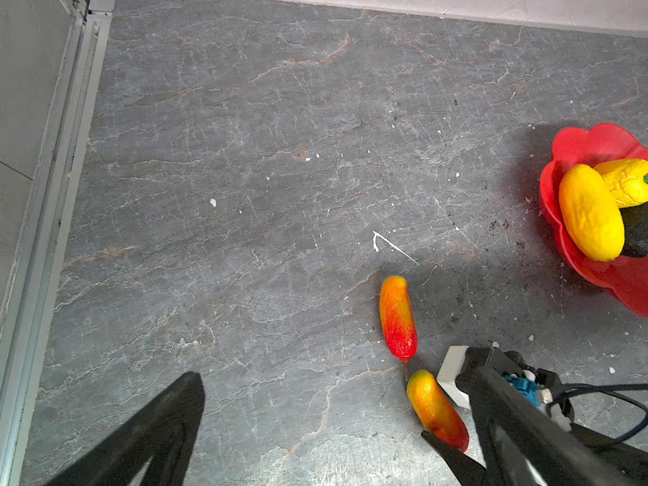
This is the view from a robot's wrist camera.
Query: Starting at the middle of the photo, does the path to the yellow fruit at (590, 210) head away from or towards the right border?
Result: towards
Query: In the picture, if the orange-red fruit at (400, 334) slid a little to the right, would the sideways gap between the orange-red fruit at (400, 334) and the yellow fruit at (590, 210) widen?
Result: no
